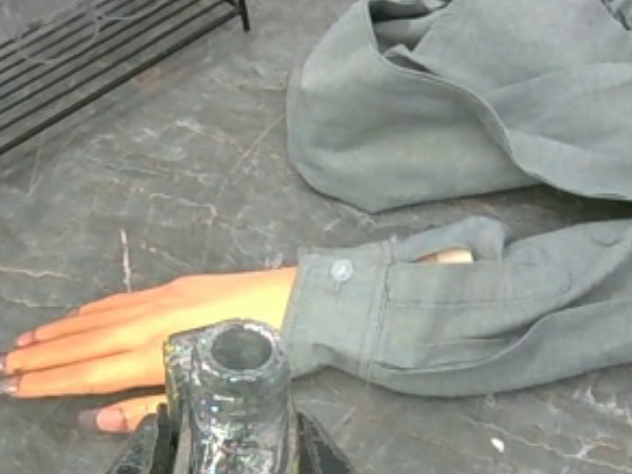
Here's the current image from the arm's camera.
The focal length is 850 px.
Distance from the point at (205, 268) to the point at (311, 96), in inches? Number only.
4.5
the point at (92, 140) further from lens than the point at (135, 414)
Answer yes or no.
yes
Of the point at (205, 268) and the point at (615, 394), which sits deeper in the scene?
point at (205, 268)
